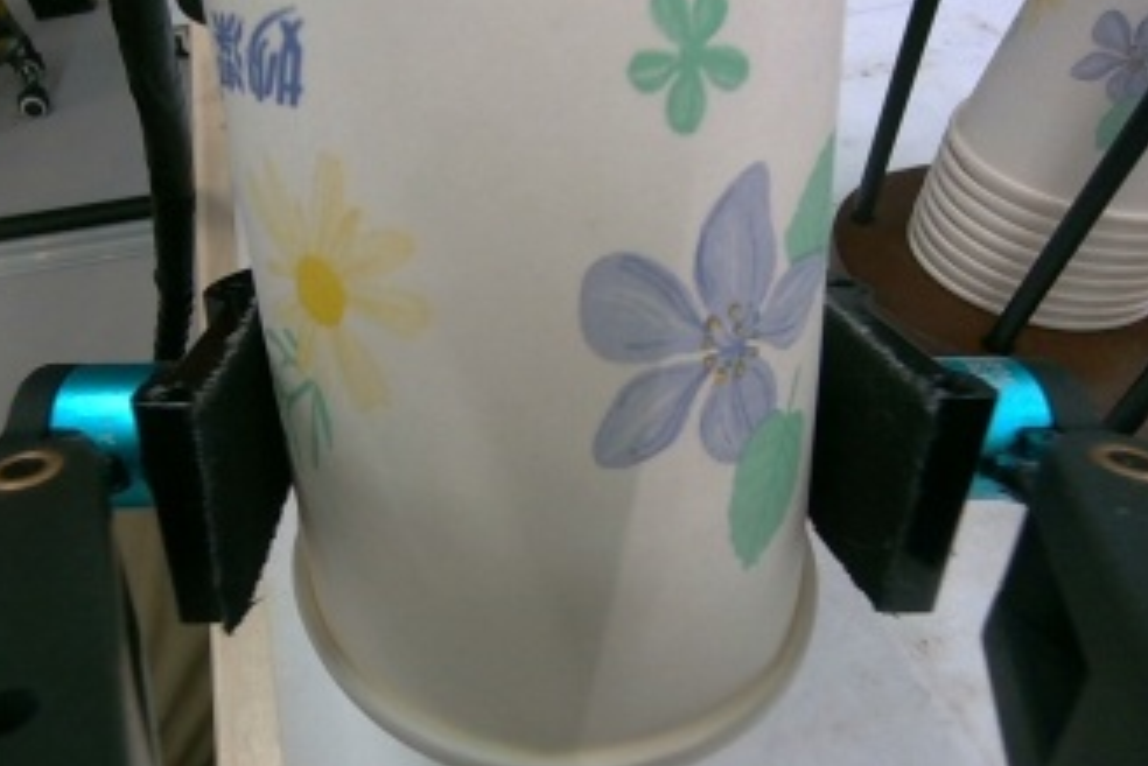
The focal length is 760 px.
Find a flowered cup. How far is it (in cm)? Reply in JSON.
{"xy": [533, 110], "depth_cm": 5.8}
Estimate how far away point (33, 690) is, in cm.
4.8
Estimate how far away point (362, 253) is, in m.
0.066
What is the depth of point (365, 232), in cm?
6.5
